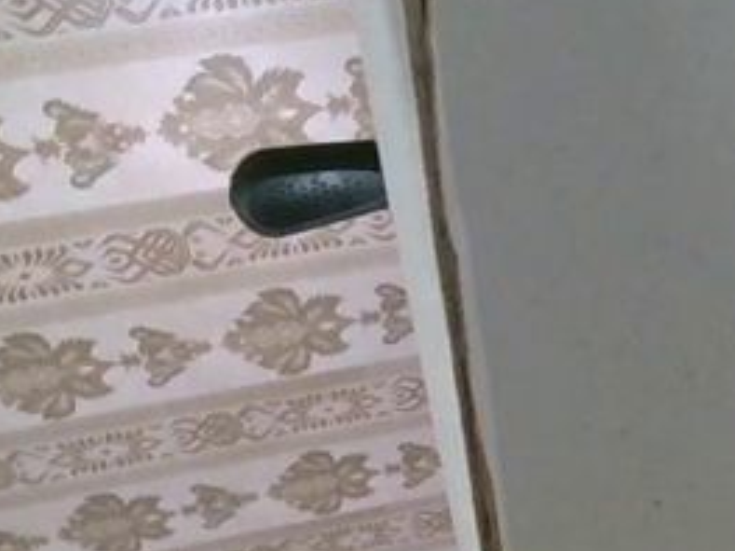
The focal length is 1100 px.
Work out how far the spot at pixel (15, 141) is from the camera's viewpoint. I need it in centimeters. 52.9 cm.
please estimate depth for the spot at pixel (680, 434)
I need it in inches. 3.7 in.
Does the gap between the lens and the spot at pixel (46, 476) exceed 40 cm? Yes.
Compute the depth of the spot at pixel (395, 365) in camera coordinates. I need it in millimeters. 662 mm.
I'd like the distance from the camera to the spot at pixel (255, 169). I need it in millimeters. 206 mm.
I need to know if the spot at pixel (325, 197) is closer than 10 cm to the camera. No.
